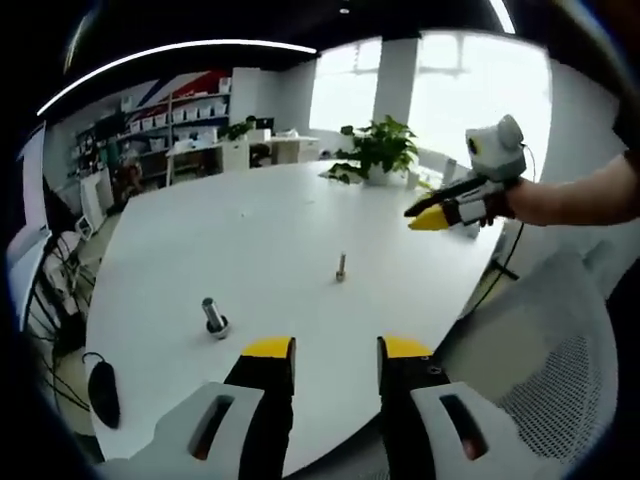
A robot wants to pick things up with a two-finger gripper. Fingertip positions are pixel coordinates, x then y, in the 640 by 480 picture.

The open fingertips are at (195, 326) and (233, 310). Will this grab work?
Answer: Yes

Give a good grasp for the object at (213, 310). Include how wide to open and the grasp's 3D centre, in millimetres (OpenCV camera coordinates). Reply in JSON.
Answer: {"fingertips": [[200, 323], [227, 311]], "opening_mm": 47, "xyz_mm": [-170, 103, 254]}

